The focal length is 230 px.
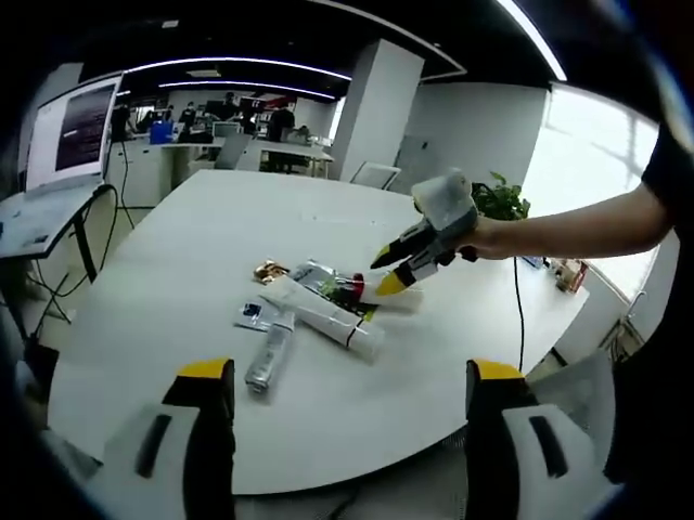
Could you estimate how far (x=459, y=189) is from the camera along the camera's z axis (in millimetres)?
237

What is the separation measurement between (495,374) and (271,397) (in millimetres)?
212

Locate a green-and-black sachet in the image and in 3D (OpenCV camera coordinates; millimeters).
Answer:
(325, 283), at (-44, 41, 393)

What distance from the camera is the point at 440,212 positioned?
262 mm

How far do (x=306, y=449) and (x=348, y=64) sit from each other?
224.65 inches

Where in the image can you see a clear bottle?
(269, 358)

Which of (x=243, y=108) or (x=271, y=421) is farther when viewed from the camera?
(x=243, y=108)

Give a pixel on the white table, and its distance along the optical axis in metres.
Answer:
[162,260], 0.315 metres

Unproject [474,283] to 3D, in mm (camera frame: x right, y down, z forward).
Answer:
(335, 65, 558)

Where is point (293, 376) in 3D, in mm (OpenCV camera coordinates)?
(-66, 133, 231)

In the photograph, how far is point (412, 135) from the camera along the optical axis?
11.254ft

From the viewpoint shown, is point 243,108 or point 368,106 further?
point 243,108

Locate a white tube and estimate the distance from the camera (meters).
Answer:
(320, 315), 0.296 meters

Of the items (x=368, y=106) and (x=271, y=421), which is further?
(x=368, y=106)

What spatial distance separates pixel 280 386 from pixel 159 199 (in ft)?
8.97

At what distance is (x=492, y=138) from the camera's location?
218.2 cm

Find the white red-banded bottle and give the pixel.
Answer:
(399, 296)

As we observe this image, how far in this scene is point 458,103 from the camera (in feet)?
8.40

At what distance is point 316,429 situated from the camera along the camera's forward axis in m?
0.18

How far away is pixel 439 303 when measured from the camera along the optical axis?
0.43 m

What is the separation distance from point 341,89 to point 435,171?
4170 millimetres

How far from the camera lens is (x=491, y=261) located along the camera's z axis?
76.7cm
